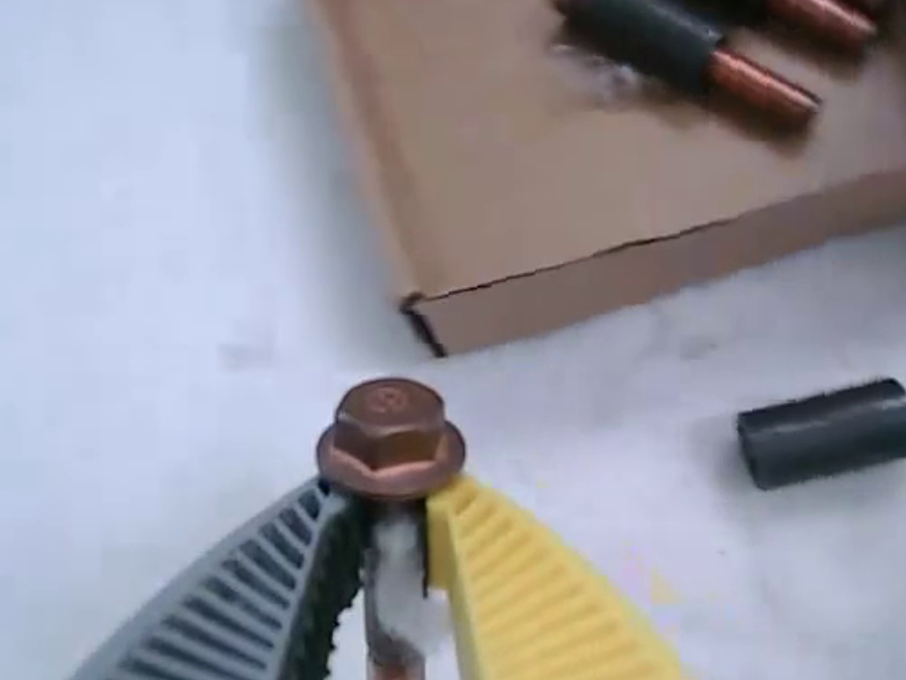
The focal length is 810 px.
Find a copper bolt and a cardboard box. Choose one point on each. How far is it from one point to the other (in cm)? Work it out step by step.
Copper bolt: at (735, 73), depth ≈ 21.9 cm
Cardboard box: at (534, 207), depth ≈ 22.8 cm
Gap across the image ≈ 6.2 cm
Depth gap = 22.8 - 21.9 = 0.9 cm
Total distance = √(gap across the image² + depth gap²) = √(6.2² + 0.9²) = 6.3 cm
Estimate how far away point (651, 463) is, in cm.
19.9
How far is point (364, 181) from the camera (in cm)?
19.7
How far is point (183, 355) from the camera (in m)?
0.242
